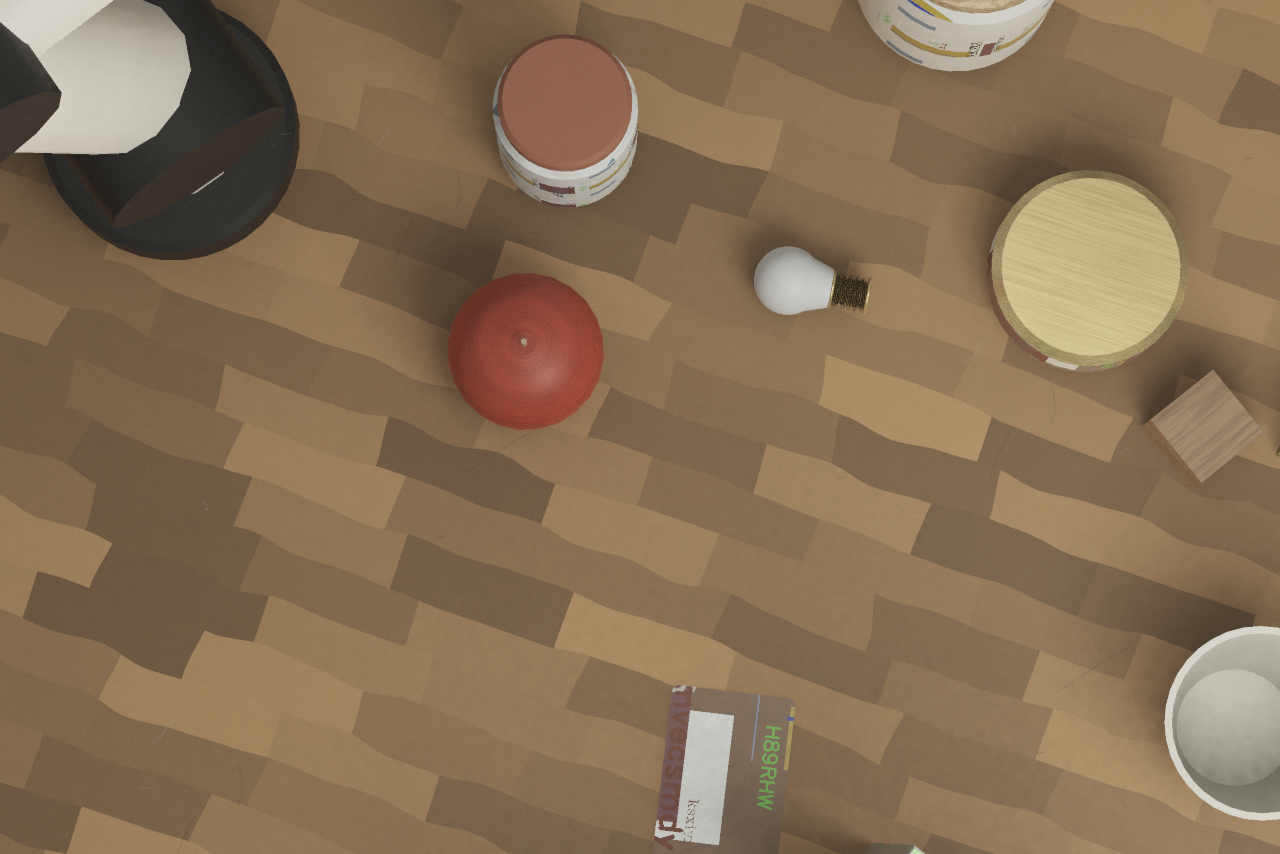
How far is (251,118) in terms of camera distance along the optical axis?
1805mm

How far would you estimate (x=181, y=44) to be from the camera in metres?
1.79

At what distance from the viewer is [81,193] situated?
6.416 feet

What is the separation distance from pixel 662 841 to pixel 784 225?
27.4 cm

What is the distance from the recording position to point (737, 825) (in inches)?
77.44

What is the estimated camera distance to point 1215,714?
1.97m

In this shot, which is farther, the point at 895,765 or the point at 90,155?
the point at 895,765

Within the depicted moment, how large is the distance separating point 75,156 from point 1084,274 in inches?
17.41

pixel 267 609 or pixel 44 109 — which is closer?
pixel 44 109

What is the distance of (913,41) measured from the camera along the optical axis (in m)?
1.95

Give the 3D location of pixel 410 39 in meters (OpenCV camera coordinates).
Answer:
(-0.101, -0.170, 1.997)

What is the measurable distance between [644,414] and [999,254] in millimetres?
170

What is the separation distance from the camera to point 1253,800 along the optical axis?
6.298 feet

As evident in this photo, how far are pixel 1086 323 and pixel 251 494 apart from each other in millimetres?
370

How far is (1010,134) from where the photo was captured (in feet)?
6.54

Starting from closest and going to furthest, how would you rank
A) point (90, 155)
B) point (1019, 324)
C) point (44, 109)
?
point (44, 109), point (90, 155), point (1019, 324)

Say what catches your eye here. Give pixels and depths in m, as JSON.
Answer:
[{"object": "cube", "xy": [1202, 429], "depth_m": 1.949}, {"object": "jar", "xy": [566, 120], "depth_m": 1.883}]

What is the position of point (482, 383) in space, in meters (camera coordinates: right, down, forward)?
(-0.067, -0.018, 1.930)
